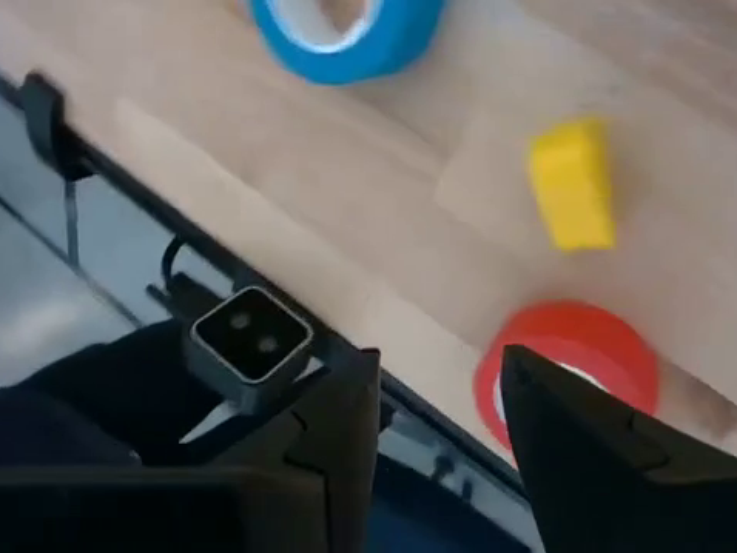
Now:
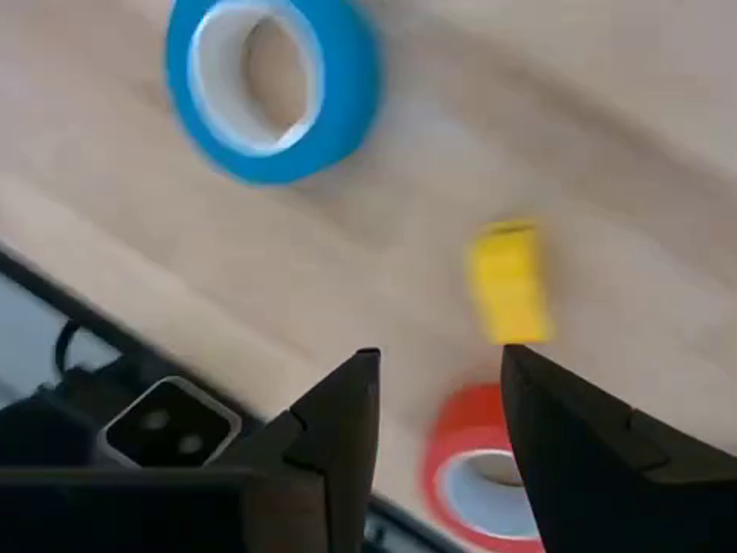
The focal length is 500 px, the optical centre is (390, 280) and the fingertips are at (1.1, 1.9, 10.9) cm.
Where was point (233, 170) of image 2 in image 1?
[296, 68]
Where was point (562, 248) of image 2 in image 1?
[636, 146]
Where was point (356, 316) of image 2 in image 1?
[423, 230]
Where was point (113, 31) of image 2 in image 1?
out of view
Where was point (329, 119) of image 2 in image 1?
[392, 14]
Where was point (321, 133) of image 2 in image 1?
[385, 29]
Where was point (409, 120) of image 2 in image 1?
[478, 16]
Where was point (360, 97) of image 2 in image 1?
out of view
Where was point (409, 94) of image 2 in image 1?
out of view
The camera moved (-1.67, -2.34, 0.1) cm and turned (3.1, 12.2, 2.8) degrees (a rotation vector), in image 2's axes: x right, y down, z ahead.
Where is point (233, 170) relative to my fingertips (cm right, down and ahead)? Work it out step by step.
Match in image 1: (296, 68)
Lens distortion: small
With the camera's turn undone = (296, 68) rotated by (-3.1, -12.2, -2.8) degrees = (172, 94)
Disparity in y = 94 − 170 = -76 px
Pixels from centre = 94 − 280 = -186 px
Depth = (focal length × move down − pixels from centre × move ahead) ÷ disparity = (500 × (-2.34) − (-186) × 0.1) ÷ (-76) = (-1170 − (-18.6)) ÷ (-76) = -1151.4 ÷ (-76) = 15.2 cm
Right of the camera = (x − centre x) × depth ÷ focal length = (233 − 390) × 15.2 ÷ 500 = -4.8 cm
Down from the camera = (y − centre y) × depth ÷ focal length = (170 − 280) × 15.2 ÷ 500 = -3.3 cm
Offset = (right, down, depth) − fingertips = (-4.8, -3.3, 15.2) − (1.1, 1.9, 10.9) = (-5.9, -5.2, 4.3) cm
Between the fingers? no
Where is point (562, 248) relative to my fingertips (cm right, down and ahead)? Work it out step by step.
Match in image 1: (636, 146)
Lens distortion: small
With the camera's turn undone = (636, 146) rotated by (-3.1, -12.2, -2.8) degrees = (507, 175)
Disparity in y = 175 − 248 = -73 px
Pixels from centre = 175 − 280 = -105 px
Depth = (focal length × move down − pixels from centre × move ahead) ÷ disparity = (500 × (-2.34) − (-105) × 0.1) ÷ (-73) = (-1170 − (-10.5)) ÷ (-73) = -1159.5 ÷ (-73) = 15.9 cm
Right of the camera = (x − centre x) × depth ÷ focal length = (562 − 390) × 15.9 ÷ 500 = 5.5 cm
Down from the camera = (y − centre y) × depth ÷ focal length = (248 − 280) × 15.9 ÷ 500 = -1.0 cm
Offset = (right, down, depth) − fingertips = (5.5, -1.0, 15.9) − (1.1, 1.9, 10.9) = (4.4, -2.9, 5.0) cm
Between the fingers? no
